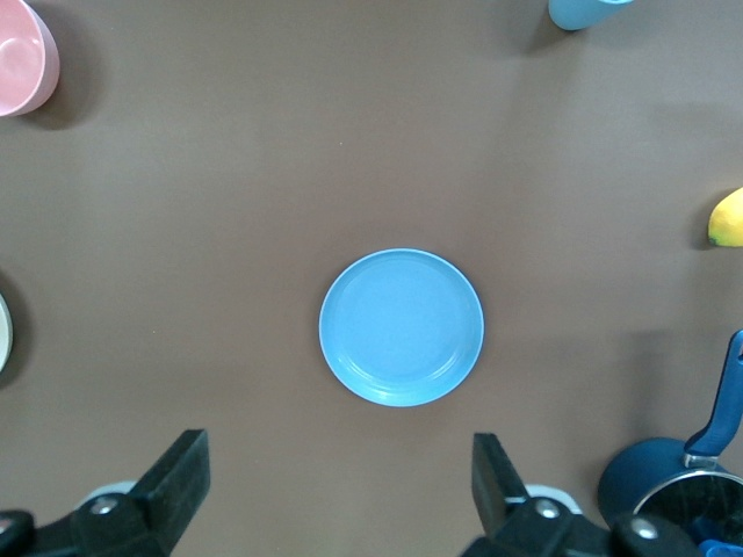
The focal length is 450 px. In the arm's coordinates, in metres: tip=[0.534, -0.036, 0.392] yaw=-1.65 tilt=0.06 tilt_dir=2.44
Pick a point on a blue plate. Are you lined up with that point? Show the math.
Blue plate: pixel (401, 316)
Going straight down, the gripper lands at: (373, 277)
Offset right in the image ≈ 0.034 m
Offset up in the image ≈ -0.048 m
Image right, in the arm's axes = (cos(yaw), sin(yaw)) = (cos(-1.65), sin(-1.65)) = (-0.079, -0.997)
Image up, in the arm's axes = (-sin(yaw), cos(yaw)) = (0.997, -0.079)
Move = offset right · image right + offset up · image up = 0.034 · (-0.079, -0.997) + (-0.048) · (0.997, -0.079) = (-0.051, -0.030) m
Goal = tip + move = (0.534, -0.036) + (-0.051, -0.030) = (0.483, -0.066) m
Distance to move = √((-0.051)² + (-0.030)²) = 0.059 m
Lined up (within 0.02 m)? 0.059 ≥ 0.02, so no
